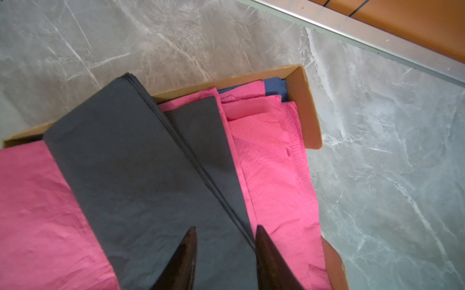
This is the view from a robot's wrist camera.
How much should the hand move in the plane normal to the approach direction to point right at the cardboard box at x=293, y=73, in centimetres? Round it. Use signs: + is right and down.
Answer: 5, -8
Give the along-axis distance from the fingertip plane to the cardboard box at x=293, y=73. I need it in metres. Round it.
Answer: 0.07
